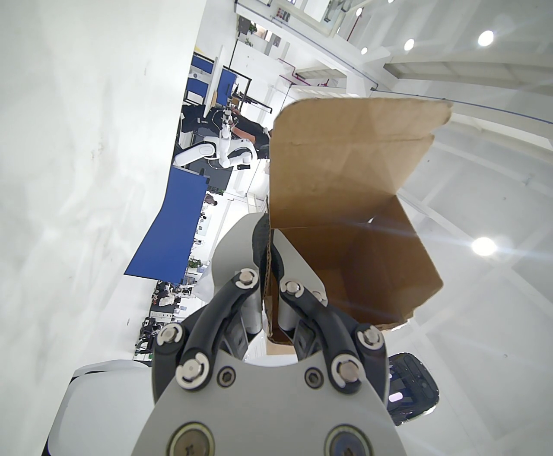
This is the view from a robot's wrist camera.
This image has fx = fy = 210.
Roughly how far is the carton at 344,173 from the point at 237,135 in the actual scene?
2.56 m

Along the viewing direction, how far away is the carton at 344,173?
0.14 m

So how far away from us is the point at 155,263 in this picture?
1.11 m

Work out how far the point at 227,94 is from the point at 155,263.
2.40 m

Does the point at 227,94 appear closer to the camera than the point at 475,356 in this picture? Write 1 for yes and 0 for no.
1

